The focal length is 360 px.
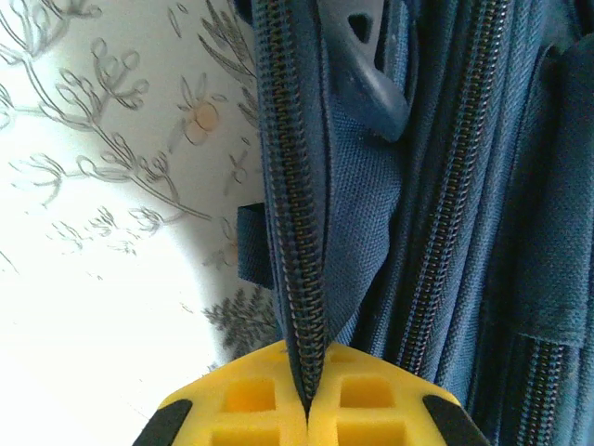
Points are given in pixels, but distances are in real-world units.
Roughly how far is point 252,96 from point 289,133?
0.095m

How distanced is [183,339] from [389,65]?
5.29 inches

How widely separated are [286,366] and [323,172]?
0.042 m

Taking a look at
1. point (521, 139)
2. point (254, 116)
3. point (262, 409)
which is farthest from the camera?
point (254, 116)

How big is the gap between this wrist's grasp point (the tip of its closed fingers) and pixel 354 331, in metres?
0.017

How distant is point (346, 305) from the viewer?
0.093 m

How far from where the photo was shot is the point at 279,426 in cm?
5.7

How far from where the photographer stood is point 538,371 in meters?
0.098

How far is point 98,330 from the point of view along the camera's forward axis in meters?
0.131

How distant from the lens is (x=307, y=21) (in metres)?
0.070

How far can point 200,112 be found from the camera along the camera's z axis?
0.140 meters

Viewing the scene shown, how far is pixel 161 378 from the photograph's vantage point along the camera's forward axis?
0.154 meters

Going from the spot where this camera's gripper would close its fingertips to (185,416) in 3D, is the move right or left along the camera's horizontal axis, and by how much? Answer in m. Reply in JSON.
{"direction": "left", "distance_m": 0.021}

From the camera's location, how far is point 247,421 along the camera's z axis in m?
0.059

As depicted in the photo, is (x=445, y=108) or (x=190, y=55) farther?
(x=190, y=55)

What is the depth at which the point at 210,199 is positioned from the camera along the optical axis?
5.97 inches

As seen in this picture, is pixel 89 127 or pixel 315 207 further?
pixel 89 127

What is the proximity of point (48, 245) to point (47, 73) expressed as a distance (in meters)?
0.052

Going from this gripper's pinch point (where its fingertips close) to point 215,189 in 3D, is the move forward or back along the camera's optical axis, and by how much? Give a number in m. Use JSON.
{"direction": "forward", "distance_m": 0.059}

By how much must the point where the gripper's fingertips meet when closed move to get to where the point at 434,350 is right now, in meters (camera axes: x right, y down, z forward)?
(0.035, 0.001, 0.006)

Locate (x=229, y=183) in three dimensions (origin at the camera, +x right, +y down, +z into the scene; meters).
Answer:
(-0.031, -0.017, 0.157)

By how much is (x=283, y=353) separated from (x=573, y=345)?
7.7 cm

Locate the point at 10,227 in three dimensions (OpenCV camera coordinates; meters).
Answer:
(-0.086, 0.001, 0.106)

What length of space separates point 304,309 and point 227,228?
9.6cm

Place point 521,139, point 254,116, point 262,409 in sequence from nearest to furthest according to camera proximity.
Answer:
1. point 262,409
2. point 521,139
3. point 254,116

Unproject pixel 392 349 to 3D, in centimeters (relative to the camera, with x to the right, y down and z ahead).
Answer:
(2.6, 3.5, 10.1)

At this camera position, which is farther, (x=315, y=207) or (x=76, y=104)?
(x=76, y=104)
